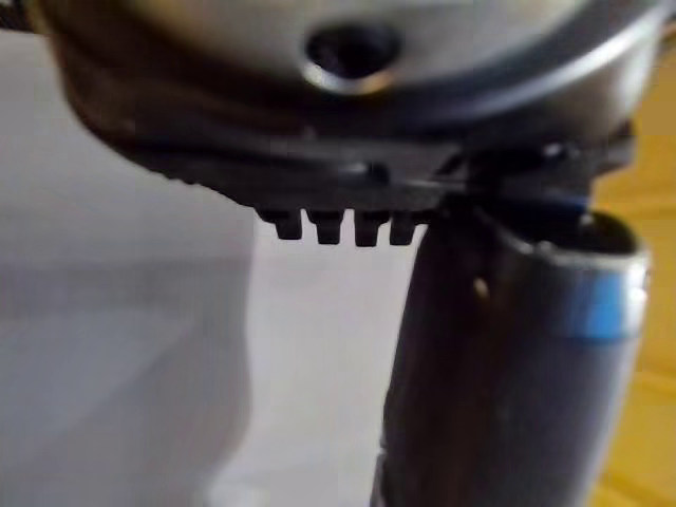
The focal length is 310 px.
Tell me the distance from the camera to the surface at [194, 95].
=> 37mm.
From the camera, how far is the surface at [61, 391]?
=> 128mm.
What's the distance from my viewpoint to the surface at [152, 382]?
=> 141mm.
Let me know the depth of the surface at [21, 455].
=> 123mm.
Please report the distance between the lens and the surface at [201, 447].
=> 152mm.
Distance of the surface at [160, 289] from the lens?
=> 138mm.
What's the distance from my viewpoint to the surface at [25, 357]?
=> 122mm.
